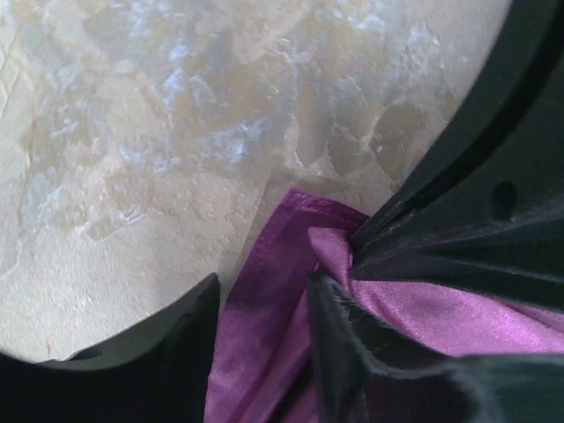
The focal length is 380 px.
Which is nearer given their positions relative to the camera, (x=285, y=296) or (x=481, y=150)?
(x=481, y=150)

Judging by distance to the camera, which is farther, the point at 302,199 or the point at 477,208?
the point at 302,199

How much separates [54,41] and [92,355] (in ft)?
0.38

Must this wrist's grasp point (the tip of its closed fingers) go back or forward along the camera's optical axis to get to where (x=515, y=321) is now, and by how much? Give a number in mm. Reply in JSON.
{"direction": "forward", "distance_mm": 21}

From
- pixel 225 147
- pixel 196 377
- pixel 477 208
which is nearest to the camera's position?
pixel 477 208

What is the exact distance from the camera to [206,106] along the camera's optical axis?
0.14 meters

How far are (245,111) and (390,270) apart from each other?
80mm

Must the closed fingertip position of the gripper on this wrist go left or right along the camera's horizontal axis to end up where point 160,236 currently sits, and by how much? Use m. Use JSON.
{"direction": "left", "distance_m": 0.042}

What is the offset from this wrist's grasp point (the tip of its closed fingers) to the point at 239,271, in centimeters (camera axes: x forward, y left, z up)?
(0.4, 1.2, 0.2)

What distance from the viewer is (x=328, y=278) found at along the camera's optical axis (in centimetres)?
13.7

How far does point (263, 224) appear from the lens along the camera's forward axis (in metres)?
0.15

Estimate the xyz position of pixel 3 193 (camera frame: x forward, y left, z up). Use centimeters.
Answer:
(13.9, 10.2, 0.7)

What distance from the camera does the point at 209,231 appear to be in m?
0.15

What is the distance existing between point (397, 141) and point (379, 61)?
3.2 cm

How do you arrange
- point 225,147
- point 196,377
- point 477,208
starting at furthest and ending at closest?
1. point 225,147
2. point 196,377
3. point 477,208

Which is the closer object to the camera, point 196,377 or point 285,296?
point 196,377

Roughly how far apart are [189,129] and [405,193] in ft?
0.27

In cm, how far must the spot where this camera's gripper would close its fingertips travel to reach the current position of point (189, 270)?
3.2

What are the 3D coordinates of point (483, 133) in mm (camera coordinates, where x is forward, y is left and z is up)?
(85, -46, 18)

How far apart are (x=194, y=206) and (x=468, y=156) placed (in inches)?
3.85

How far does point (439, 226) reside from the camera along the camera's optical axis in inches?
3.81

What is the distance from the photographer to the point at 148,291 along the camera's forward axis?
0.15m

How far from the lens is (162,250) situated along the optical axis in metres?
0.15

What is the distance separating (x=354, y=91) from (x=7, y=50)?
4.94 inches

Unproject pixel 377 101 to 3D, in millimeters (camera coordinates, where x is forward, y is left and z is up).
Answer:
(150, -38, 43)

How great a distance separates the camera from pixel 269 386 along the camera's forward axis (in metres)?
0.16

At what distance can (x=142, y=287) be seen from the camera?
149 mm
